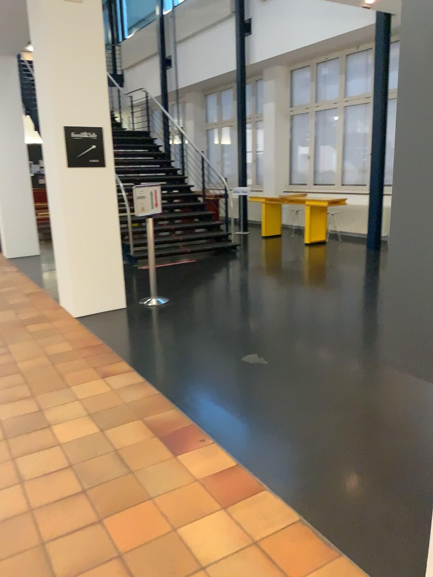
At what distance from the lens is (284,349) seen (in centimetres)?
411

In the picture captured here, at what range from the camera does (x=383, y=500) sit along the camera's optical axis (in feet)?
7.29

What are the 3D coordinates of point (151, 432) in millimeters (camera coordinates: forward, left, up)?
(2852, 384, -897)

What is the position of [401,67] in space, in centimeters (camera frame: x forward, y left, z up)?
(141, -55, 63)

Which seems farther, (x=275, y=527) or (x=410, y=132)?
(x=275, y=527)

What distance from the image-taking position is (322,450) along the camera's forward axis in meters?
2.62

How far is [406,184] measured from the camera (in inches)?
55.9

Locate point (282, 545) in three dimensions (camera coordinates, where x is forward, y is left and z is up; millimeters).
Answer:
(1971, -273, -1083)

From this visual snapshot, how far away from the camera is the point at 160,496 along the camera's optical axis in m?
2.29

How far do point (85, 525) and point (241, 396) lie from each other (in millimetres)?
1417

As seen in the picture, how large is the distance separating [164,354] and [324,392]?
1.46 m

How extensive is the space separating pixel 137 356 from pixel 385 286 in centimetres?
293

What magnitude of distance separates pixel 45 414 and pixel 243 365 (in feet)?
4.98

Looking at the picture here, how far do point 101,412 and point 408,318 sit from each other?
2241 millimetres

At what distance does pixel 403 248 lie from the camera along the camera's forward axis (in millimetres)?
1447

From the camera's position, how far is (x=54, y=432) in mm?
2885

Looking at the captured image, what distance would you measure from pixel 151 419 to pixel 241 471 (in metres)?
0.78

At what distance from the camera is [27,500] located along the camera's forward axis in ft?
7.54

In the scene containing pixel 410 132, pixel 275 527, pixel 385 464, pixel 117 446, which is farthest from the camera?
pixel 117 446

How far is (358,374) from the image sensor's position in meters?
3.59

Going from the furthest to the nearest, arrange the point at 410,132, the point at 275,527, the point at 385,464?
the point at 385,464 → the point at 275,527 → the point at 410,132
